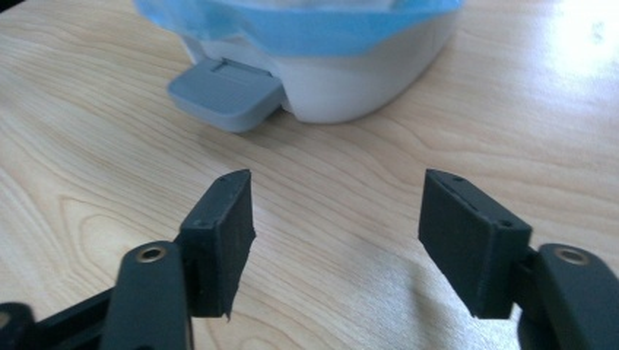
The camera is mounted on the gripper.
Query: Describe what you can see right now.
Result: My two dark gripper fingers are open above a light wood-grain surface, with a white container that has a grey pedal-like tab and blue plastic around its upper part standing beyond them.
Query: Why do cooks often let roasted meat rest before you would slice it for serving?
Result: Resting helps the meat keep more of its juices when it is cut.
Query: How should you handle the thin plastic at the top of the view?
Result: Gently, so it doesn't tear.
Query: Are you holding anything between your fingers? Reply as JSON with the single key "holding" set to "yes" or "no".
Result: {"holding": "no"}
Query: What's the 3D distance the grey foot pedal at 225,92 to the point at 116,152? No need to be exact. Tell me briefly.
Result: Best guess: 9 cm.
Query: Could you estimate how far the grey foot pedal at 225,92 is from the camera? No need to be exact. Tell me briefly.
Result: Roughly 17 cm.
